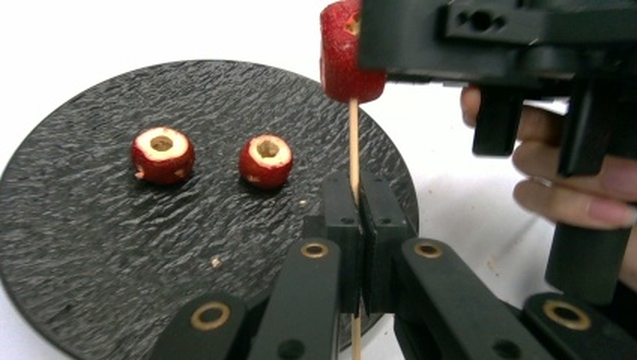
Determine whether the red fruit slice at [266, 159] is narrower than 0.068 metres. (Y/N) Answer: Y
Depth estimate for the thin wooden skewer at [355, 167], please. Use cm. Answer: I'd estimate 9.8 centimetres.
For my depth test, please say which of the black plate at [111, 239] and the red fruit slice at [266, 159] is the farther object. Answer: It would be the red fruit slice.
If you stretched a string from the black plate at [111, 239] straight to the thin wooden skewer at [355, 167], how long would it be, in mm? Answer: approx 120 millimetres
